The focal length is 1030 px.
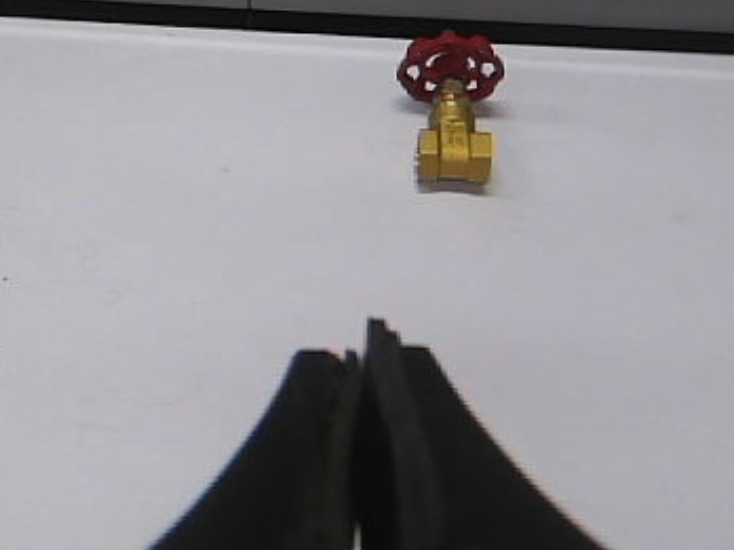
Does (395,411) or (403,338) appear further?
(403,338)

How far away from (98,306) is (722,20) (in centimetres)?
36.5

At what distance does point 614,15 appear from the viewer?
0.551m

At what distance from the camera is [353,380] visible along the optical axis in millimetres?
115

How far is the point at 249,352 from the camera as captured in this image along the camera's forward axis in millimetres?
412

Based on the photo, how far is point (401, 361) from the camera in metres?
0.120

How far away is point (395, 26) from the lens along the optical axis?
569 mm

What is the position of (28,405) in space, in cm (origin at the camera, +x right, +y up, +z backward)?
(-12.5, -4.8, -38.9)

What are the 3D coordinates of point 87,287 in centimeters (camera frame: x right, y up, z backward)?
(-11.6, -0.5, -43.0)

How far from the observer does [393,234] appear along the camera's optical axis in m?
0.461

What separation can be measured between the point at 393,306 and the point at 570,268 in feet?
0.268

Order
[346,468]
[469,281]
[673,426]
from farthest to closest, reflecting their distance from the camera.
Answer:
[469,281] → [673,426] → [346,468]

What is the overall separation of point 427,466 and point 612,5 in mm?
497

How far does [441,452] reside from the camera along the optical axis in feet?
0.316

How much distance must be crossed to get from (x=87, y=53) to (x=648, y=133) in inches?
11.62

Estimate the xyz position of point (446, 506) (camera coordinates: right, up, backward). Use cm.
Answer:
(0.6, -1.9, -8.6)

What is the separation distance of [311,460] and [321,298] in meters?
0.338

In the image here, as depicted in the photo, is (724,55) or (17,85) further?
(724,55)

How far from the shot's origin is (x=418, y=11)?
1.835 feet

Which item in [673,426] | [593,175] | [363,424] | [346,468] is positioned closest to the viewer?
[346,468]

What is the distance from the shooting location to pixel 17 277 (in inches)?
17.01

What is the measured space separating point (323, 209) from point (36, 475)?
17.0 cm

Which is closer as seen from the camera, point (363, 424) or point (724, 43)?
point (363, 424)
